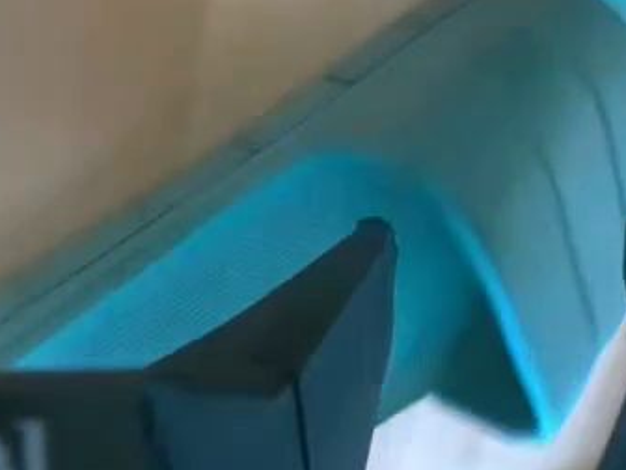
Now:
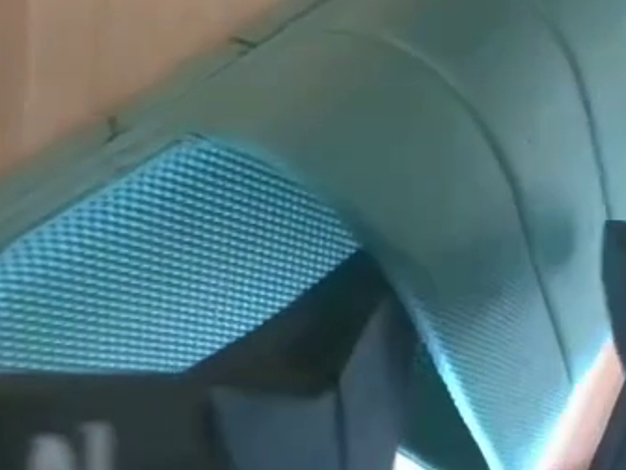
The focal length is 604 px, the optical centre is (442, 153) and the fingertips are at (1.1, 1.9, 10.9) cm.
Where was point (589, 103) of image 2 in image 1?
[611, 135]
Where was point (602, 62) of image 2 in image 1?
[621, 102]
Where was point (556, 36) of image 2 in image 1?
[585, 83]
